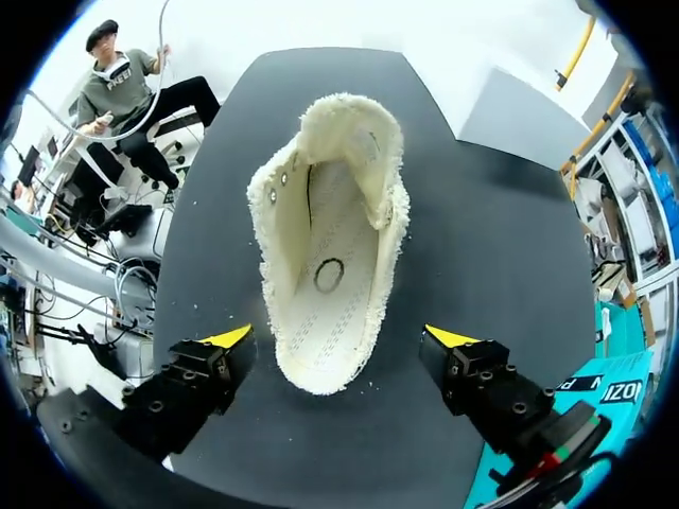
Measured from the camera, the spot at pixel column 275, row 233 is 0.130 m away.
Taking depth into account, the spot at pixel column 244, row 235 and the spot at pixel column 224, row 268 are 0.039 m apart.
The spot at pixel column 372, row 178 is at a depth of 0.147 m.
The spot at pixel column 167, row 279 has a depth from the camera of 0.192 m.
Seen from the camera, the spot at pixel column 241, row 268 lies at a depth of 0.199 m.
The image puts the spot at pixel column 224, row 268 at a depth of 0.198 m.
Measured from the camera, the spot at pixel column 244, row 235 is 0.210 m away.
